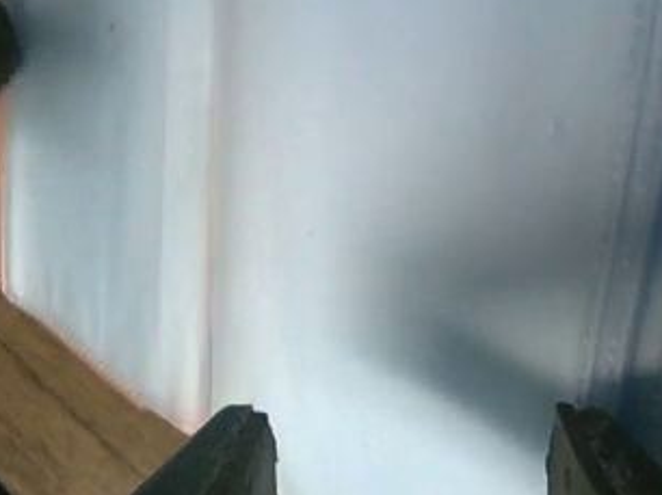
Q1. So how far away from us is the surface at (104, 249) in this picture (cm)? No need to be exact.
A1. 16

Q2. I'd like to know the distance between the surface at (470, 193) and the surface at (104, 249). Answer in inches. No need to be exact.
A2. 3

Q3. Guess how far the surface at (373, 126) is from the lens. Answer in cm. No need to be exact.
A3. 10

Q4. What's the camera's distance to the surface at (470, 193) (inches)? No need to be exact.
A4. 4

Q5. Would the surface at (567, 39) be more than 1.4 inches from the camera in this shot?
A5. yes

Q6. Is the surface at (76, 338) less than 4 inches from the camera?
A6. no

